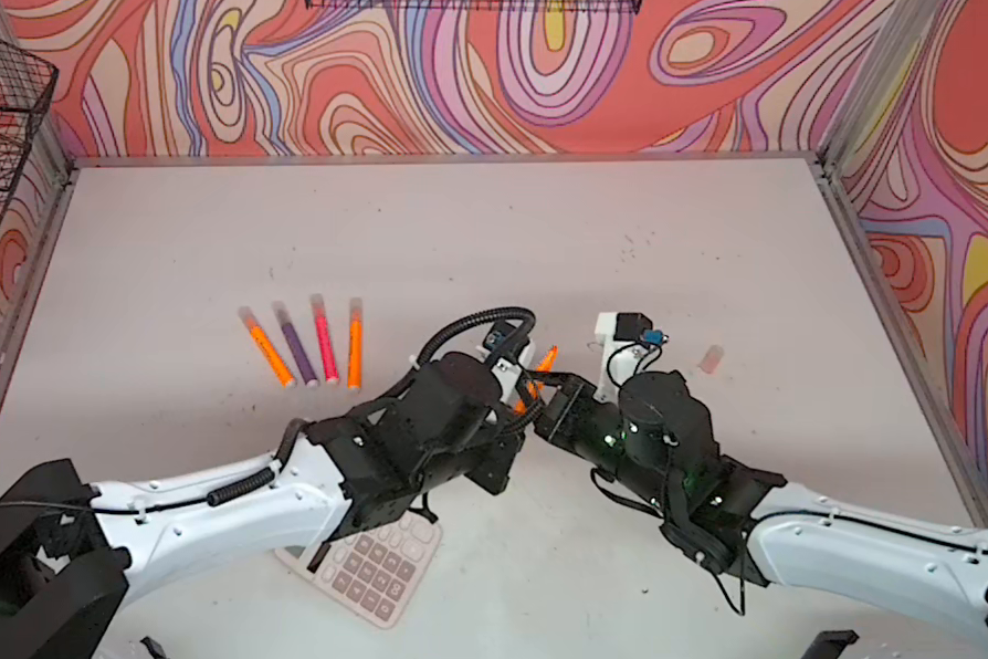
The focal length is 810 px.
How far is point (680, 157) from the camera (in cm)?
128.4
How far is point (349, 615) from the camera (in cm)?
81.4
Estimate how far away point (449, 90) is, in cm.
120.0
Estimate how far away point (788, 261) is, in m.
1.124
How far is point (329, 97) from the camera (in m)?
1.196
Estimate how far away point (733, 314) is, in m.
1.070
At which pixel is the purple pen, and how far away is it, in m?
(280, 312), 1.055 m
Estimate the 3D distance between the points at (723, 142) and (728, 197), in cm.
9.3
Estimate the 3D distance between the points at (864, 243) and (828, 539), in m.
0.790
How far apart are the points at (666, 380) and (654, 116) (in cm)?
66.0
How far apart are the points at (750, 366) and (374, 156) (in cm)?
62.2
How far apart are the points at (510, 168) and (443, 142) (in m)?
0.113
